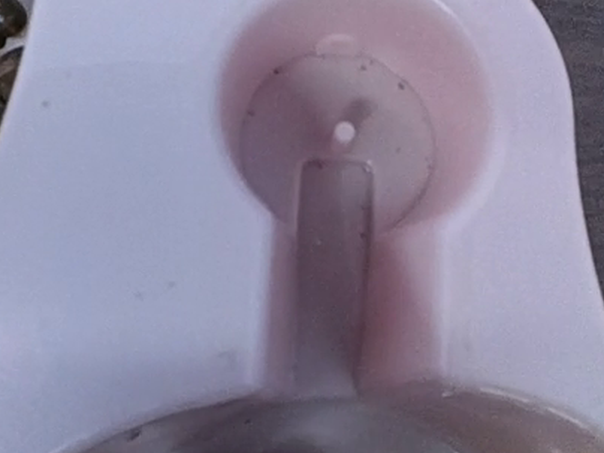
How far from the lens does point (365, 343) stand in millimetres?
81

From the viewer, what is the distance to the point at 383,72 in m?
0.078

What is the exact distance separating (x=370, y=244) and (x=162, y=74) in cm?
4.3

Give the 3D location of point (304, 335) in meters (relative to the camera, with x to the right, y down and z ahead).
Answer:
(0.001, 0.018, 0.084)

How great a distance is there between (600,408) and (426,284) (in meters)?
0.031

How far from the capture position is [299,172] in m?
0.081

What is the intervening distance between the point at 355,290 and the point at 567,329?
3.6 centimetres

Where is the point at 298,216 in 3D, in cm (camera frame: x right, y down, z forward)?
(-0.1, -0.2, 8.1)

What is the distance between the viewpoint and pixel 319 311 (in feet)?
0.274

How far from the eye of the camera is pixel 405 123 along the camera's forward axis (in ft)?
0.258

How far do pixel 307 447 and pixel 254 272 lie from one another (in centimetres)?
5.4

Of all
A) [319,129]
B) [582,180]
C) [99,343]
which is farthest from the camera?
[582,180]

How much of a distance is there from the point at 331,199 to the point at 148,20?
40mm

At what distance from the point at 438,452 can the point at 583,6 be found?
116 millimetres

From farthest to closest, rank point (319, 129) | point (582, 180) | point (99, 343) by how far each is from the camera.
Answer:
point (582, 180), point (319, 129), point (99, 343)

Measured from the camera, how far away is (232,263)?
0.184 ft

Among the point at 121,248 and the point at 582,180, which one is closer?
the point at 121,248

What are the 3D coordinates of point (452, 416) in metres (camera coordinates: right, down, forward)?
(0.025, 0.030, 0.076)

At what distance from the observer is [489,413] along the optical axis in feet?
0.217

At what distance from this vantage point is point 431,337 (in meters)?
0.058

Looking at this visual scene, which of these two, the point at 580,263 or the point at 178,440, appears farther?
the point at 178,440

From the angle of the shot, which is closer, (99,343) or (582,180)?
(99,343)

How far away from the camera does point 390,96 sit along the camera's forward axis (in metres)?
0.078
